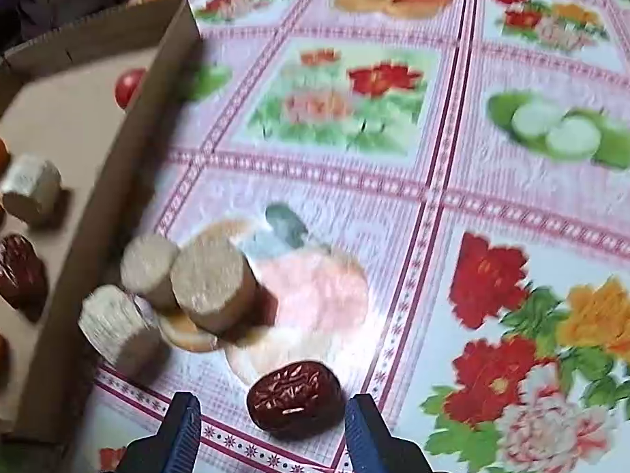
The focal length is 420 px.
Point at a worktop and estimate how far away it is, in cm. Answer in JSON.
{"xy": [530, 207], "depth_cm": 15.2}
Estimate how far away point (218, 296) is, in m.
0.155
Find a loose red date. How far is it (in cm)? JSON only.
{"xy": [294, 397], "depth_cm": 13.5}
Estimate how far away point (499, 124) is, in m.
0.173
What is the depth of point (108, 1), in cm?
94.9
